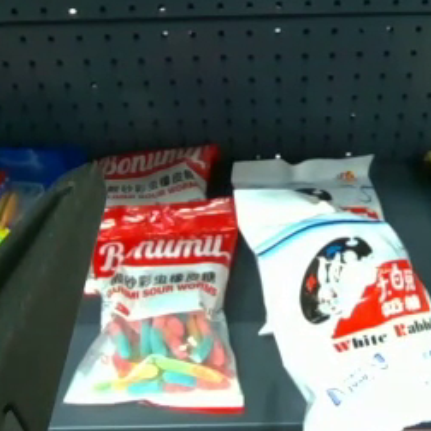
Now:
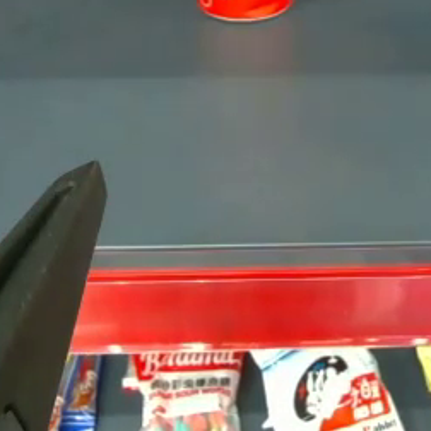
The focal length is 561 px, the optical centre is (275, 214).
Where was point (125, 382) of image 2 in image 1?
[80, 284]
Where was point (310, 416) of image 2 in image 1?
[322, 316]
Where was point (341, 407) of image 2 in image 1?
[364, 302]
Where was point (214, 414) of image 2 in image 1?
[194, 317]
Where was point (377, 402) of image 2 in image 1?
[412, 296]
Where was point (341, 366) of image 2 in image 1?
[363, 250]
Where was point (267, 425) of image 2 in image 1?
[265, 330]
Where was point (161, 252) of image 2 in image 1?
out of view
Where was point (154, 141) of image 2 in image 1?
out of view
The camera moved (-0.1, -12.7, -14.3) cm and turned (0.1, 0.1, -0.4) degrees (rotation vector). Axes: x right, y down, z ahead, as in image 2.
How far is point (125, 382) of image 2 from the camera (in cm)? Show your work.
Same point in image 1: (80, 284)
Lens distortion: small
With the camera's turn undone = (80, 284) rotated by (-0.1, -0.1, 0.4) degrees = (78, 284)
Shift in y = 284 − 382 = -98 px
Pixels from centre = 284 − 214 = 70 px
Depth = (focal length × move down − pixels from centre × move ahead) / shift = (561 × (-12.7) − 70 × (-14.3)) / (-98) = (-7124.7 − (-1001)) / (-98) = -6123.7 / (-98) = 62.5 cm
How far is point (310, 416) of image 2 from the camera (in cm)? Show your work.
Same point in image 1: (322, 316)
Lens distortion: small
With the camera's turn undone = (322, 316) rotated by (-0.1, -0.1, 0.4) degrees = (320, 317)
Shift in y = 317 − 416 = -99 px
Pixels from centre = 317 − 214 = 103 px
Depth = (focal length × move down − pixels from centre × move ahead) / shift = (561 × (-12.7) − 103 × (-14.3)) / (-99) = (-7124.7 − (-1472.9)) / (-99) = -5651.8 / (-99) = 57.1 cm
